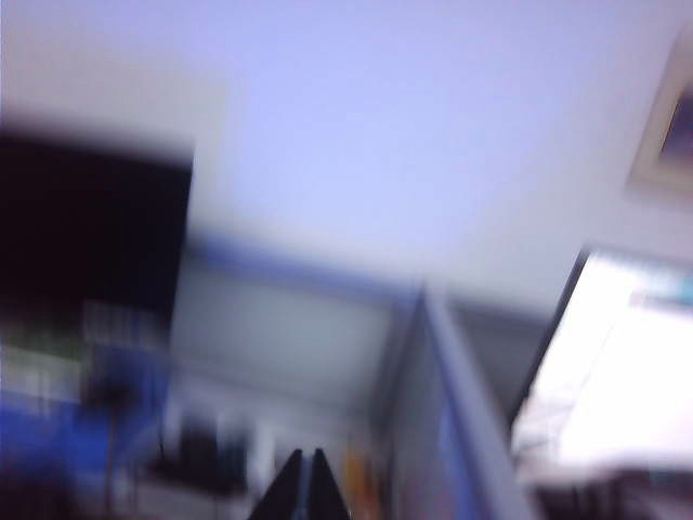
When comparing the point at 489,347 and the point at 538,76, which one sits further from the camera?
the point at 489,347

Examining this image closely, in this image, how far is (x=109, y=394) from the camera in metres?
0.744

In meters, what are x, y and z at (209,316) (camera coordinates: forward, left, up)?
(0.924, 0.268, -0.109)

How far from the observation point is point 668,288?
0.591 m

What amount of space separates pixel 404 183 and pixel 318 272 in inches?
8.61

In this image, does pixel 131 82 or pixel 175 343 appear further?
pixel 175 343

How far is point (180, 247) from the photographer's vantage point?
771mm

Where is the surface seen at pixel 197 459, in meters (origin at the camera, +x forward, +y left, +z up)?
(0.796, 0.249, -0.324)

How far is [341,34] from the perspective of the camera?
0.778 m

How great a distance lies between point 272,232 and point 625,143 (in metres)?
0.600

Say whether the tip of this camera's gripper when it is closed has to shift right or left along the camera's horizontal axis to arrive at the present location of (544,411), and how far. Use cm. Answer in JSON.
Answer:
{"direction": "right", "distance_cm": 26.2}

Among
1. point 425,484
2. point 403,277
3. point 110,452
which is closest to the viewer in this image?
point 425,484

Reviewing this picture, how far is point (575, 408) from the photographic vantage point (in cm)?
65.3

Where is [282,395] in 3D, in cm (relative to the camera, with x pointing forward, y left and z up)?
(95.5, 13.7, -26.6)

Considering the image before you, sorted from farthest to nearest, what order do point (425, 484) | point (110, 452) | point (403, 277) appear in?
point (403, 277) > point (110, 452) > point (425, 484)

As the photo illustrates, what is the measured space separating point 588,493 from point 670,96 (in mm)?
638

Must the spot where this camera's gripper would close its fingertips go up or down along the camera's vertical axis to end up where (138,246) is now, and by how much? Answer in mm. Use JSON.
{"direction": "up", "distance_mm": 56}

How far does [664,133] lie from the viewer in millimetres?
784

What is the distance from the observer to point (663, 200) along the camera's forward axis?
0.812m

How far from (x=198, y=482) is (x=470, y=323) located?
0.522 m

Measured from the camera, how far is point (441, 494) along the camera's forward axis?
1.736ft

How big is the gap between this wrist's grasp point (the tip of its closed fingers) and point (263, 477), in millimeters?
803

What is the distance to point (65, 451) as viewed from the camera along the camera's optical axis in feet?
2.402

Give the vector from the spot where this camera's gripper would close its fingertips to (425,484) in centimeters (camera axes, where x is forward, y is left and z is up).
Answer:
(50.4, -9.6, -23.7)

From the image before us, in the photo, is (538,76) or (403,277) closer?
(538,76)

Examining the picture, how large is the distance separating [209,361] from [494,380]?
542 mm

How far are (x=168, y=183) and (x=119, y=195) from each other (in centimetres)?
7.8
